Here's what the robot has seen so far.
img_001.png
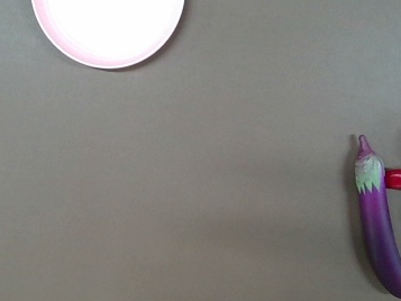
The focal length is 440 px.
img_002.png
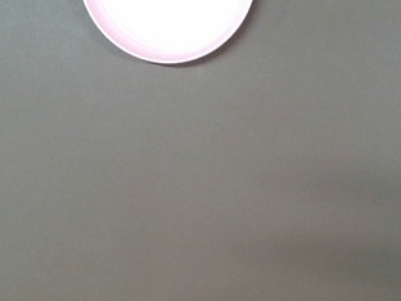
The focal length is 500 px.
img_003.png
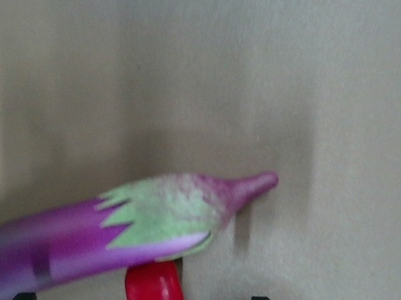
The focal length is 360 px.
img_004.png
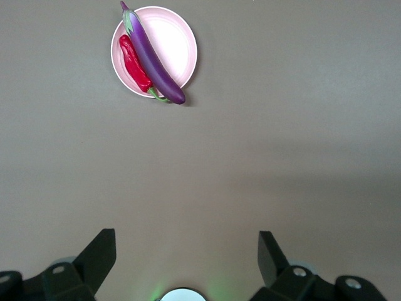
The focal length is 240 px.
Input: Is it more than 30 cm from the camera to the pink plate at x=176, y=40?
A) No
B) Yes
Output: B)
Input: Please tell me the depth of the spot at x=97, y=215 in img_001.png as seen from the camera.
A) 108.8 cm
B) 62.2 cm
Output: B)
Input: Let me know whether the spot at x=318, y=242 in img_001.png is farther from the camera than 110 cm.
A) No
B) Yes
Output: A)
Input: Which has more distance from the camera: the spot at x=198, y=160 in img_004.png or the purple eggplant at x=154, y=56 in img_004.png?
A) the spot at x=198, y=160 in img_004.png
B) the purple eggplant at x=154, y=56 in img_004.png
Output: A)
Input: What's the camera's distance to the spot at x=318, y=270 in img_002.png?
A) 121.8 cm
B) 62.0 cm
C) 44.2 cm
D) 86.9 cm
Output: B)
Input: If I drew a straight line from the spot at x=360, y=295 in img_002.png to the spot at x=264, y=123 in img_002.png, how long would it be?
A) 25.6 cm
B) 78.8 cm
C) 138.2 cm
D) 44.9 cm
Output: A)
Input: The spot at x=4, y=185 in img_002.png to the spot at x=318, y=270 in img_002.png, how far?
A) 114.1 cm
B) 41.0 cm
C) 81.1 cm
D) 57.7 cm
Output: B)
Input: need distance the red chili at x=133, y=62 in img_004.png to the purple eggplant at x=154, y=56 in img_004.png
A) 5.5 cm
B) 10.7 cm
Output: A)
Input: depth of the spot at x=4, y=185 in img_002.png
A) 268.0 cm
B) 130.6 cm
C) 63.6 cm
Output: C)
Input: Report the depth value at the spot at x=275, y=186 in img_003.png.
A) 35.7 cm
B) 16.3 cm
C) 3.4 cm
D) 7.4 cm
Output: B)
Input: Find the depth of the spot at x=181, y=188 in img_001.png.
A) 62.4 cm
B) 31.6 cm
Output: A)
